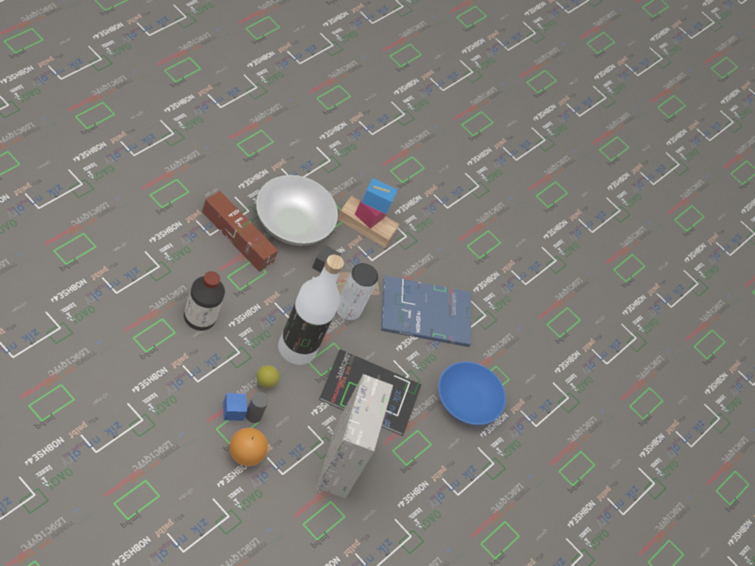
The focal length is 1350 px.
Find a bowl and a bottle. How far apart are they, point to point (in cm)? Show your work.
Bowl: pixel (472, 393), depth ≈ 263.4 cm
Bottle: pixel (204, 301), depth ≈ 246.9 cm
Difference across the image ≈ 53.4 cm
Depth difference = 263.4 - 246.9 = 16.5 cm
Distance = sqrt(difference across the image^2 + depth difference^2) = sqrt(53.4^2 + 16.5^2) = 55.9 cm
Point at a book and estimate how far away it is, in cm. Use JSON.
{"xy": [349, 377], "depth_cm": 257.0}
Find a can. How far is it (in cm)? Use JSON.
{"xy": [357, 291], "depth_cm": 256.4}
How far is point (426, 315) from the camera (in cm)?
269.6
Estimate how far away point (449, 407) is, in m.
2.591
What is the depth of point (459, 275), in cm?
278.7
